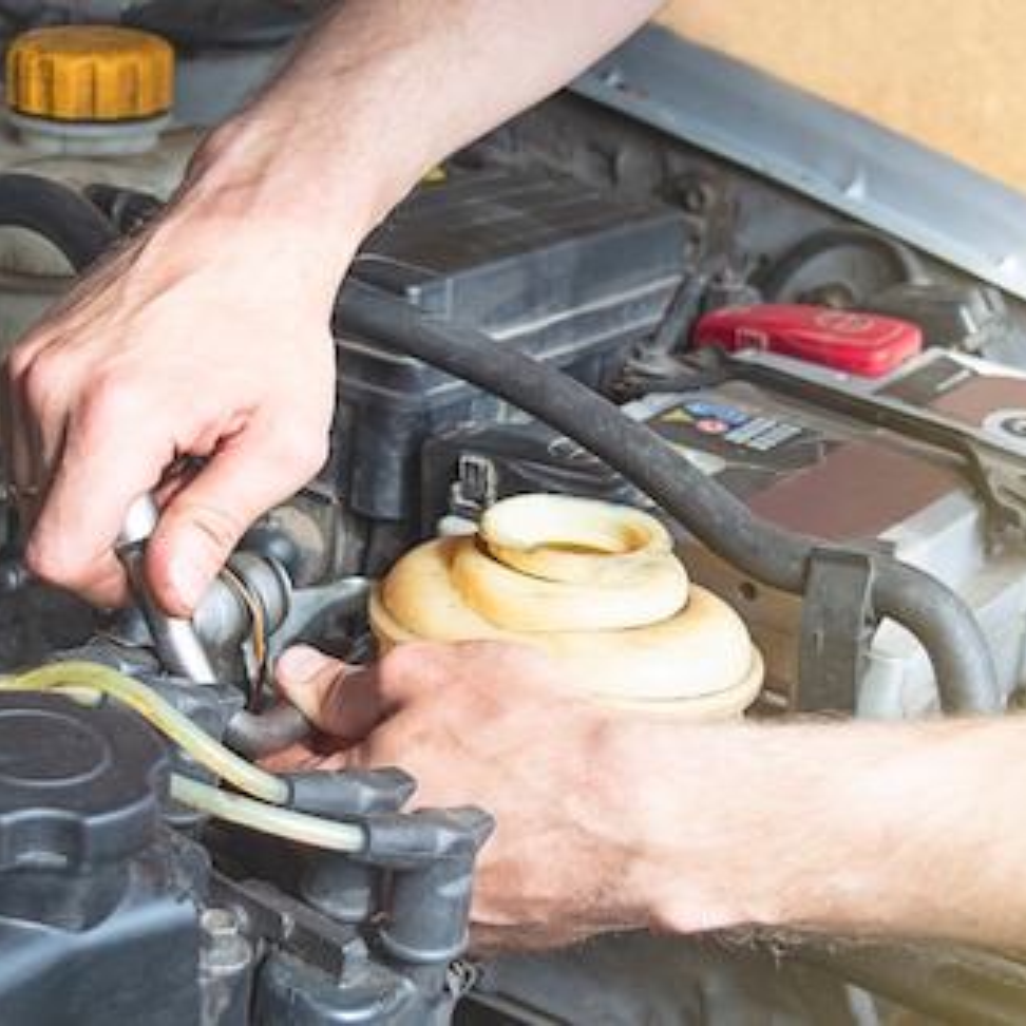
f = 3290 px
Find the distance between the car battery at (x=869, y=492) and the camera. Measure in m. Answer: 1.24m.
Can you see whether the black plastic cover at (x=505, y=292) or the round black cap at (x=30, y=783) is farther from the camera? Answer: The black plastic cover.
need distance the black rubber hose at (x=682, y=482) to the black plastic cover at (x=505, y=292)
Measure in m. Answer: 0.18m.
What's the depth of the black rubber hose at (x=682, y=482) in this frame (m)? Answer: 1.14m.
Distance of pixel (x=593, y=109) relative to the round black cap at (x=30, y=783) (m)? Answer: 0.83m.
What's the distance to pixel (x=444, y=856) from the camera position (m)? Answer: 0.89m.
